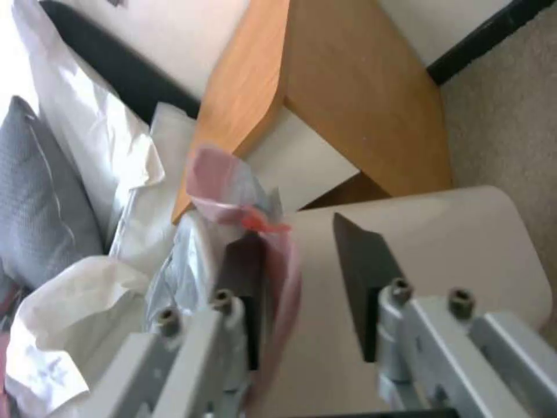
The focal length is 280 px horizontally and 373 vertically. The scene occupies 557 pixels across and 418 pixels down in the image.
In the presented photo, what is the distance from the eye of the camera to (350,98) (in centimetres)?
42.4

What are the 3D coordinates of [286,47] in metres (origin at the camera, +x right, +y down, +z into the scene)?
(0.009, -0.155, 0.358)

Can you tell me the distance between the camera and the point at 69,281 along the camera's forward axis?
1.499ft

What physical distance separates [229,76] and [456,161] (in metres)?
0.494

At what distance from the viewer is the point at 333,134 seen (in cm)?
38.0

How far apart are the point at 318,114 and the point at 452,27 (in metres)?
0.440

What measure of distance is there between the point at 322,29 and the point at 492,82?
412mm

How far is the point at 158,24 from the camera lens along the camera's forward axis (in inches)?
26.56

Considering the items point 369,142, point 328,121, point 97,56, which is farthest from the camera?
point 97,56

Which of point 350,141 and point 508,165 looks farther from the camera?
point 508,165

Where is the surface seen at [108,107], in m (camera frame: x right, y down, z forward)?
(-0.420, -0.190, 0.686)

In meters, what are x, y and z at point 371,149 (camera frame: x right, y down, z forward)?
(0.139, -0.070, 0.430)

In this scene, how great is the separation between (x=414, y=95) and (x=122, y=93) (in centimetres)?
71.3

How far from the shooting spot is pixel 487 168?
1.802 feet

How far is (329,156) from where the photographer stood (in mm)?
400

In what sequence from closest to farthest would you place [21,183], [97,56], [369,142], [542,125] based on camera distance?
[369,142]
[542,125]
[21,183]
[97,56]

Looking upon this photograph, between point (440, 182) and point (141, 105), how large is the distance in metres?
0.745

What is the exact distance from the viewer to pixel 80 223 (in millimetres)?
670

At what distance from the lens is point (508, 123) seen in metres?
0.538

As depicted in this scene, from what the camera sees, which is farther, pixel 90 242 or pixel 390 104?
pixel 90 242

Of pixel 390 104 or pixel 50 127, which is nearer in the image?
pixel 390 104

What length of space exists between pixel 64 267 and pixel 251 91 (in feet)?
1.736

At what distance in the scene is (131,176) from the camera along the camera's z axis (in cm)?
66.7
